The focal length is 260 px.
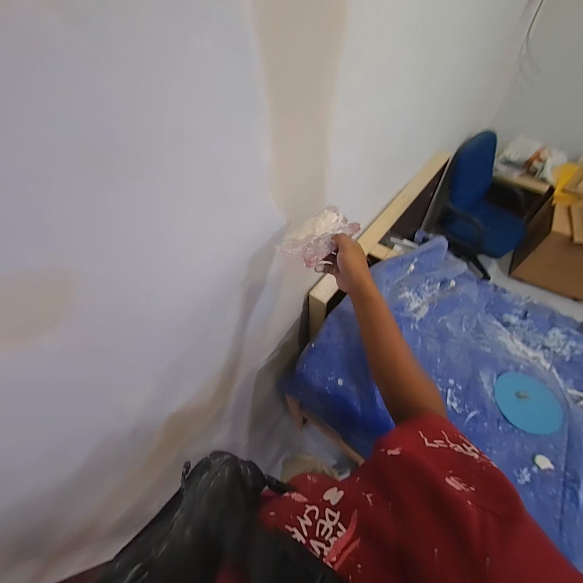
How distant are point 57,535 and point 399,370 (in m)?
0.76

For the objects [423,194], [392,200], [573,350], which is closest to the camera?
[573,350]

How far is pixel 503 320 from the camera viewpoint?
0.87m

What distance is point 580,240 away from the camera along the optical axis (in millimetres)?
1869

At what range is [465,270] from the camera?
1110 millimetres

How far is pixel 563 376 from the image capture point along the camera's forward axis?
0.81 meters

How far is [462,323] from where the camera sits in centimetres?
83.9

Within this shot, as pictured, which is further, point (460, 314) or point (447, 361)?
point (460, 314)

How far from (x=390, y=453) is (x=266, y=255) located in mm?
507

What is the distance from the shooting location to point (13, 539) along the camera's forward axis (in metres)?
0.47

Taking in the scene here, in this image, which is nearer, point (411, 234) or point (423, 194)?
point (423, 194)

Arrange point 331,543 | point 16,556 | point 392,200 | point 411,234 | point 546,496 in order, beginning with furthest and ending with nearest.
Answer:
1. point 411,234
2. point 392,200
3. point 546,496
4. point 16,556
5. point 331,543

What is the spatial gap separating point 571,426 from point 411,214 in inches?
53.52

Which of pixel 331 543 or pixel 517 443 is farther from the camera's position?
pixel 517 443

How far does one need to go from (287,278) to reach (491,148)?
2.38 metres

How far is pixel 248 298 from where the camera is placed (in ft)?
2.27

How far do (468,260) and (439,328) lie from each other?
193.0 cm

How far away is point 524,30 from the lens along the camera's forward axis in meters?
1.57

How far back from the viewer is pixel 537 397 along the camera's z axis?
693 mm

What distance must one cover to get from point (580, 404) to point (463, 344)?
350mm

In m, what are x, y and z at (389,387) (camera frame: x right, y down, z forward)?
(0.159, 0.155, 0.424)

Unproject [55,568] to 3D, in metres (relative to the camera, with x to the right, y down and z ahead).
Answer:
(-0.525, 0.616, 0.581)

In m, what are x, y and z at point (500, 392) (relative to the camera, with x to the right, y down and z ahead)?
(0.563, 0.274, 0.705)
